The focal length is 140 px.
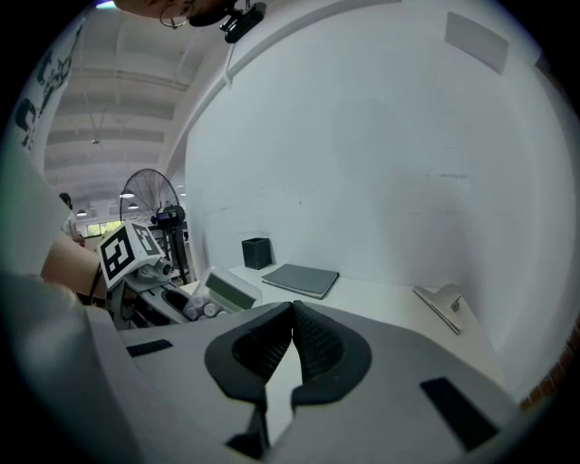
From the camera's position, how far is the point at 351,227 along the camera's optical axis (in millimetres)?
406

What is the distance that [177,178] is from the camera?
246.0 centimetres

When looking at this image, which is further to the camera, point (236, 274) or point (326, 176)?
point (236, 274)

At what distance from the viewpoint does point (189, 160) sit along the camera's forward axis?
120.2 cm

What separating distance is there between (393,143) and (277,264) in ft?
2.024

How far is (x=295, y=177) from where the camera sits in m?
0.497

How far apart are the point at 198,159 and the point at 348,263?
1.456 m

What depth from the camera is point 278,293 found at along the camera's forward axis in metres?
0.379

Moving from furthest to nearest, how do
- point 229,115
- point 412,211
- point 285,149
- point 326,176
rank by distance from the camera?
point 229,115 > point 285,149 > point 326,176 > point 412,211

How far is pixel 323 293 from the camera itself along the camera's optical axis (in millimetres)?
335

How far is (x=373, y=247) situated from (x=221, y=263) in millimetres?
977

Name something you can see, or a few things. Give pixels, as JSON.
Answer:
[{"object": "calculator", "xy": [223, 292]}]

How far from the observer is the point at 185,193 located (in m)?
1.350

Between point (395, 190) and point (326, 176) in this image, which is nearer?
point (395, 190)

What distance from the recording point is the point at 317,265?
1.609 ft

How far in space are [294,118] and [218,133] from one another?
68.7 cm

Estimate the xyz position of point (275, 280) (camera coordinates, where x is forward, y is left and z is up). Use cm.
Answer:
(42.4, 5.0, -15.7)

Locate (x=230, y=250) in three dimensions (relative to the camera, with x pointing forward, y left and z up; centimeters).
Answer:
(83.8, 39.3, -12.3)
